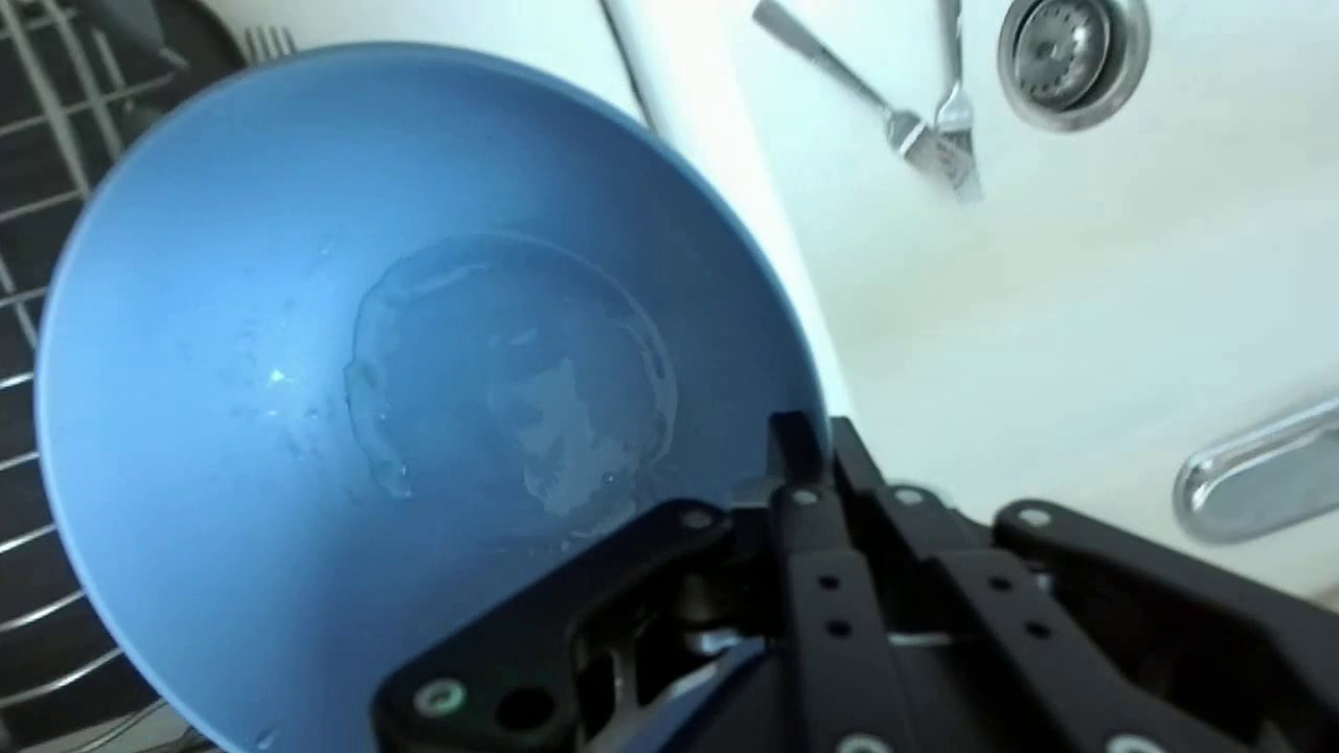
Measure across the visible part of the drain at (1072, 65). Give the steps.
Real size ≈ 10.6 cm
Opposite edges: (999, 65), (1145, 65)
Apparent size = 1145 − 999 = 146 px
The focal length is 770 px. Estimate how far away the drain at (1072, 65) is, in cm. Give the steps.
Depth = focal length × real size ÷ apparent size = 770 × 10.6 ÷ 146 = 55.9 cm
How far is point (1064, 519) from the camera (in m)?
0.120
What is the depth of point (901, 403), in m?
0.604
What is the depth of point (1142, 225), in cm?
58.2
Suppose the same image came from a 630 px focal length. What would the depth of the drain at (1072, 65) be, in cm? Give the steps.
Depth = focal length × real size ÷ apparent size = 630 × 10.6 ÷ 146 = 45.7 cm
